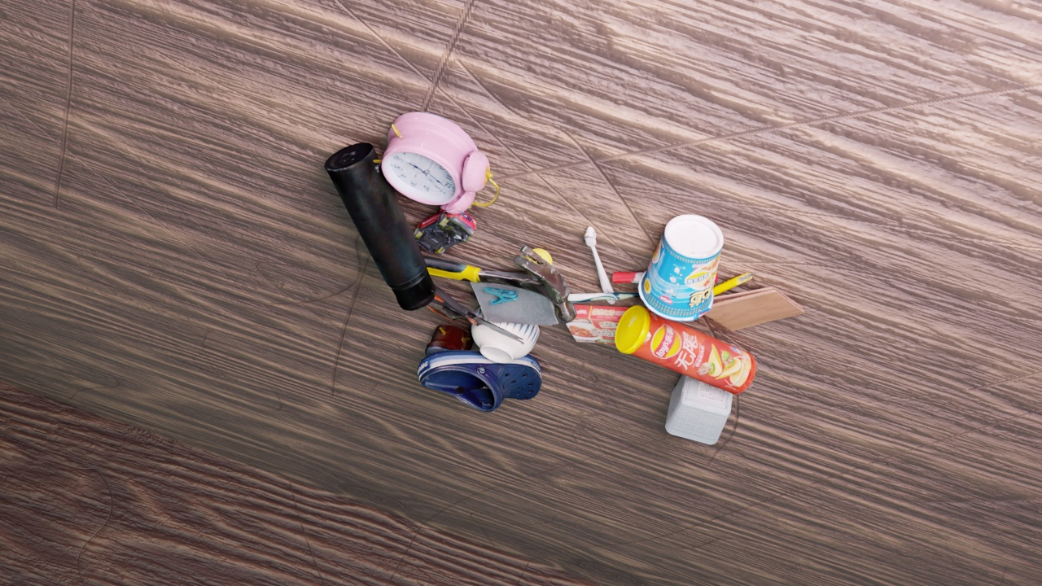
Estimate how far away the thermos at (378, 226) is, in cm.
103.6
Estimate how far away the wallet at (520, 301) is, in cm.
116.8
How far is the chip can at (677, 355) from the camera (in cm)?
108.9
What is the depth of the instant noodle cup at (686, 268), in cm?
92.8
